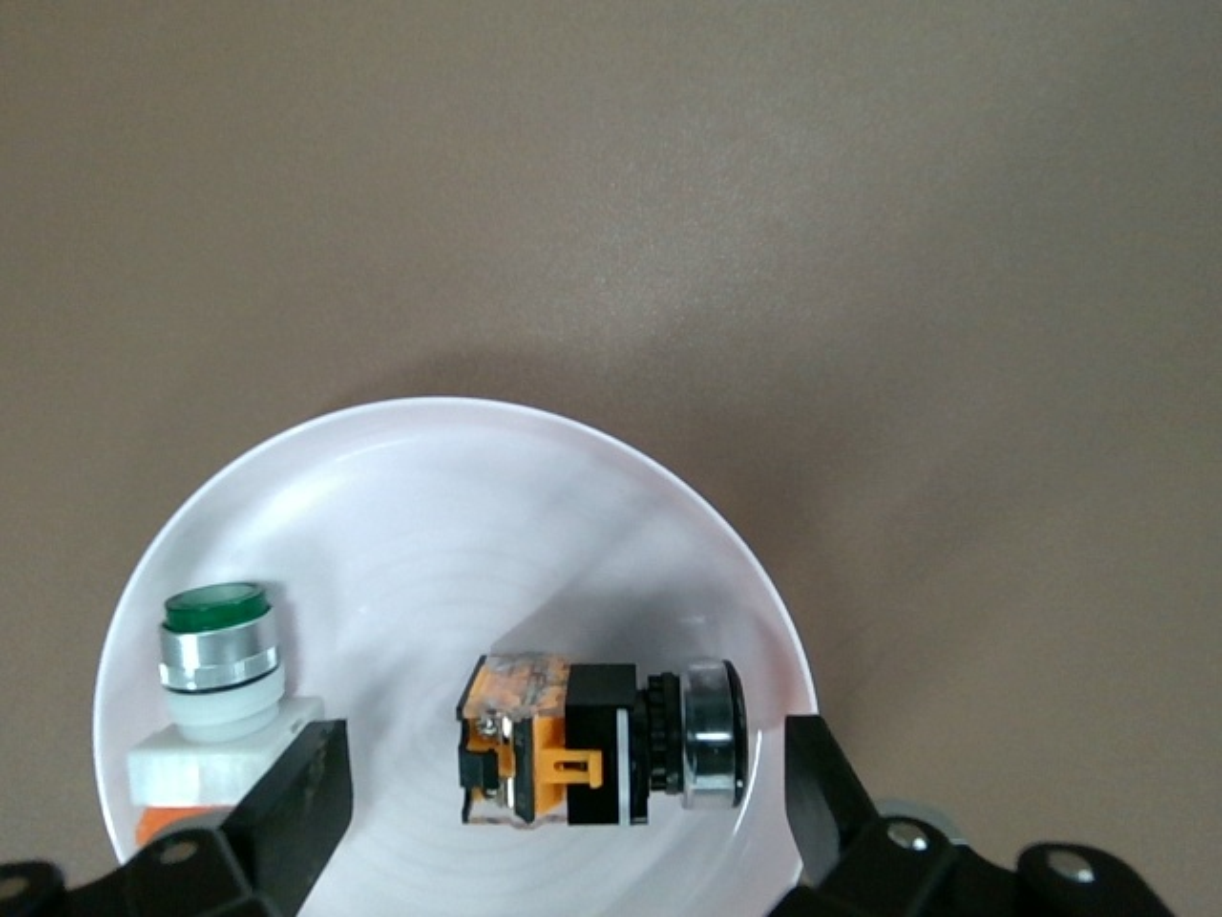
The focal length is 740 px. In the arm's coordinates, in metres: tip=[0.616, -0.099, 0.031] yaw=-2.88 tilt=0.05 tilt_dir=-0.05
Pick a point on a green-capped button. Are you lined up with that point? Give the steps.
Green-capped button: pixel (214, 606)
Going straight down, the gripper lands at: (570, 711)
Error right in the image ≈ -0.089 m
Error up in the image ≈ 0.023 m
Image right, in the arm's axes = (cos(yaw), sin(yaw)) = (cos(-2.88), sin(-2.88)) = (-0.966, -0.259)
Image up, in the arm's axes = (-sin(yaw), cos(yaw)) = (0.259, -0.966)
Move = error right × image right + error up × image up = -0.089 × (-0.966, -0.259) + 0.023 × (0.259, -0.966) = (0.092, 0.001) m
New position = tip + move = (0.616, -0.099) + (0.092, 0.001) = (0.708, -0.098) m
Distance to move = √(0.092² + 0.001²) = 0.092 m
Lined up (within 0.02 m)? 0.092 ≥ 0.02, so no
